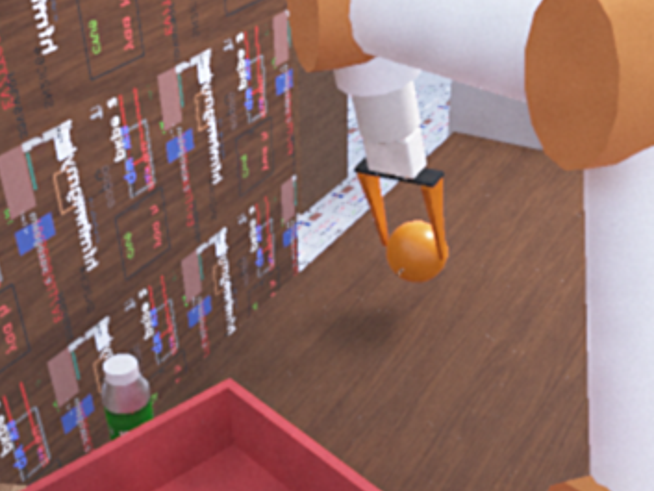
Input: In terms of distance to the camera, which is greater: pixel (260, 289) or pixel (471, 349)?
Output: Pixel (260, 289).
Input: Where along the depth axis is pixel (614, 23), counting from the camera?
Output: Approximately 0.50 metres.
Input: In the actual world, pixel (150, 13) is how far from pixel (414, 45)?
Output: Approximately 0.66 metres.
Input: Is pixel (469, 234) more in the foreground than pixel (414, 45)? Reply YES or NO.
Output: NO.
Input: Distance of pixel (517, 119) from the lens?
Output: Approximately 1.45 metres.
Input: I need the actual distance from pixel (614, 23) to pixel (469, 234), not the on-screen one.
Output: Approximately 0.74 metres.
